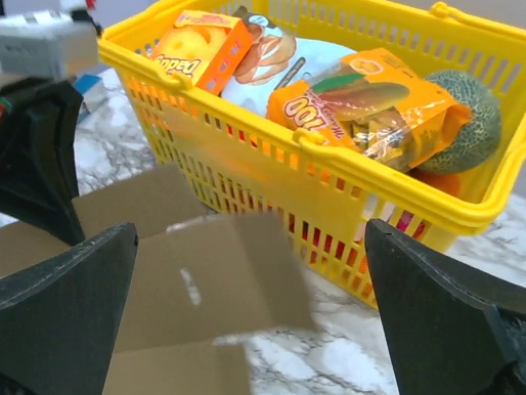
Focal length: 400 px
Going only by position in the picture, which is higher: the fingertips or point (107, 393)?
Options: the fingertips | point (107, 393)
the fingertips
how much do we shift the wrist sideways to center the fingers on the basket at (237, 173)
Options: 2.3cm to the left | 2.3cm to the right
2.3cm to the left
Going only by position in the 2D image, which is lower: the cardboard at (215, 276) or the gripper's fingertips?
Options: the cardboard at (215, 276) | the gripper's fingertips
the cardboard at (215, 276)
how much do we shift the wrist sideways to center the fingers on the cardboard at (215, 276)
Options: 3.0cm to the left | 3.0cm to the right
3.0cm to the left
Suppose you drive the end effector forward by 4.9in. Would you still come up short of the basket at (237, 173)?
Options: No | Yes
Yes
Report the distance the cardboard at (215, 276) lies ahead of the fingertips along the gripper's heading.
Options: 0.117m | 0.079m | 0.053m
0.053m
